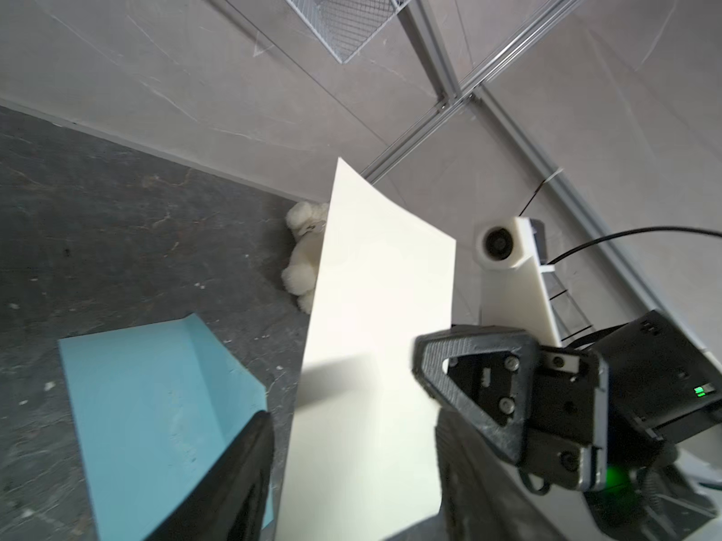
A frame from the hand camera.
1. How far apart are the spot at pixel x=163, y=455 and the sheet seen at x=378, y=327 in real space, point to point?
A: 26.8 cm
B: 53.5 cm
A
2. the depth at the sheet seen at x=378, y=327?
A: 19.7 cm
B: 13.1 cm
B
3. In this image, which is closer: the spot at pixel x=96, y=385 or the spot at pixel x=484, y=115?
A: the spot at pixel x=96, y=385
B: the spot at pixel x=484, y=115
A
4. How far away from the viewer does the spot at pixel x=293, y=136 sit?
A: 101.9 cm
B: 59.4 cm
B
5. What is the distance between the camera and the spot at pixel x=163, y=455?
A: 193.9 cm
B: 27.4 cm
C: 52.7 cm
D: 101.1 cm
B
6. Which is at less depth: the spot at pixel x=112, y=132 or the spot at pixel x=476, y=144?
A: the spot at pixel x=476, y=144
B: the spot at pixel x=112, y=132
B
